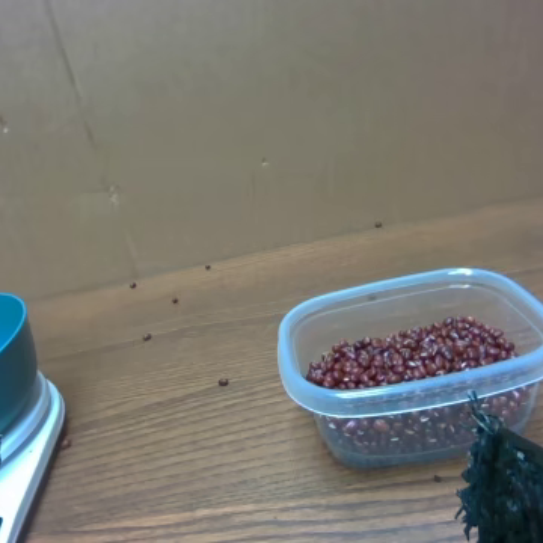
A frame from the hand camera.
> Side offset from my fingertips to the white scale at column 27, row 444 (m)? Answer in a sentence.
The left-right offset of the white scale with respect to the end effector is 0.155 m to the left.
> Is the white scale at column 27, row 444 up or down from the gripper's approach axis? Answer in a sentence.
In the tool frame, pointing straight at the white scale at column 27, row 444 requires the gripper to move down.
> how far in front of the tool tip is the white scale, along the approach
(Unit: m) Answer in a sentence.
The along-axis distance from the fingertips to the white scale works out to 0.199 m.
